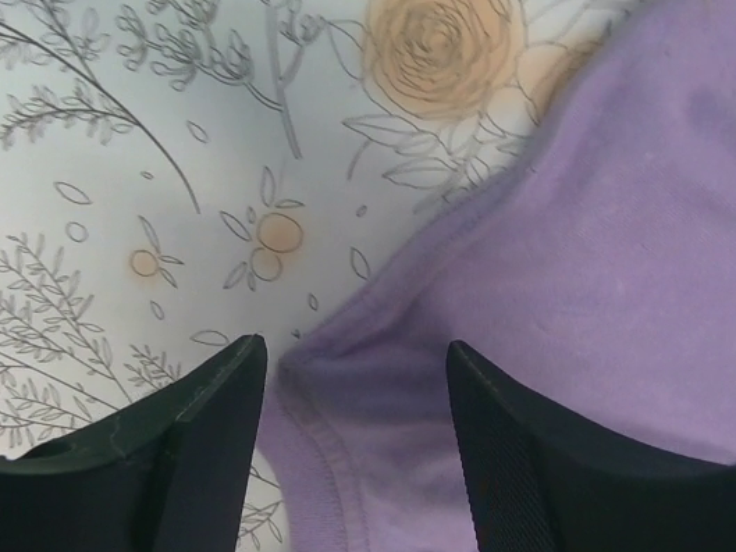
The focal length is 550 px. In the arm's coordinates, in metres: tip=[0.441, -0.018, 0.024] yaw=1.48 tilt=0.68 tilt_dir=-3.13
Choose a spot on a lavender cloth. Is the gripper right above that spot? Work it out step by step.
Lavender cloth: pixel (635, 281)
Spot straight below the gripper: (354, 342)
Offset right in the image ≈ 0.076 m
Offset up in the image ≈ 0.020 m
Image right, in the arm's axes = (cos(yaw), sin(yaw)) = (cos(1.48), sin(1.48)) = (0.091, 0.996)
Image up, in the arm's axes = (-sin(yaw), cos(yaw)) = (-0.996, 0.091)
Move = offset right × image right + offset up × image up = 0.076 × (0.091, 0.996) + 0.020 × (-0.996, 0.091) = (-0.013, 0.078) m
Goal = tip + move = (0.441, -0.018) + (-0.013, 0.078) = (0.428, 0.060) m
Distance to move = √((-0.013)² + 0.078²) = 0.079 m
Lined up (within 0.02 m)? 0.079 ≥ 0.02, so no
